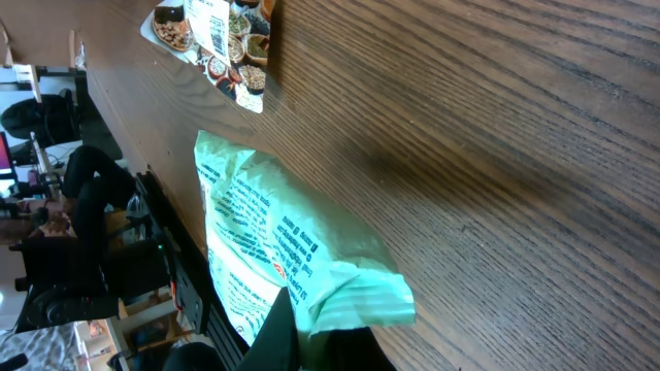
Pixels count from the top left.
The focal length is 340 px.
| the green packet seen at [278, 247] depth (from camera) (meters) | 0.091 |
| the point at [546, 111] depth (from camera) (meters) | 0.122 |
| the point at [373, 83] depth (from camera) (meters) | 0.176 |
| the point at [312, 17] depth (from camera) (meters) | 0.199 |
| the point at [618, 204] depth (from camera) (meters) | 0.112 |
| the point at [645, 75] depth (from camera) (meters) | 0.102 |
